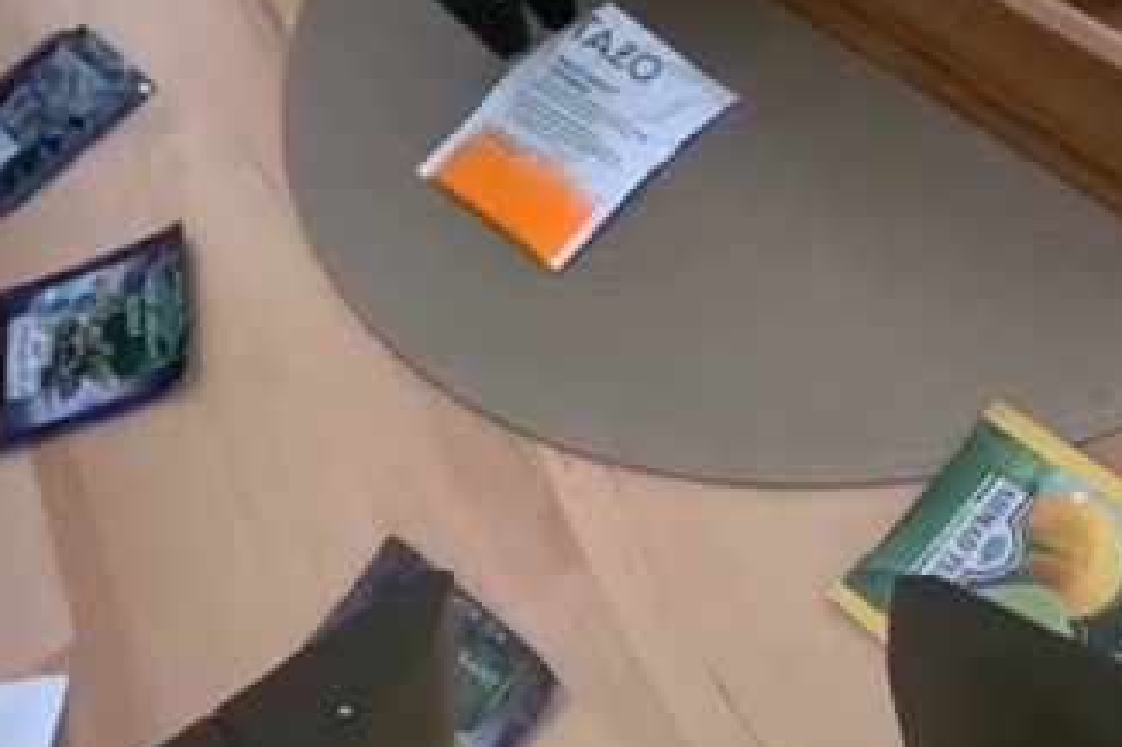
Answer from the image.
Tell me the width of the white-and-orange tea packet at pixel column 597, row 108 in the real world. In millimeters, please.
83 millimeters.
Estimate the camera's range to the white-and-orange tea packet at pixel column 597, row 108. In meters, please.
0.354 meters.
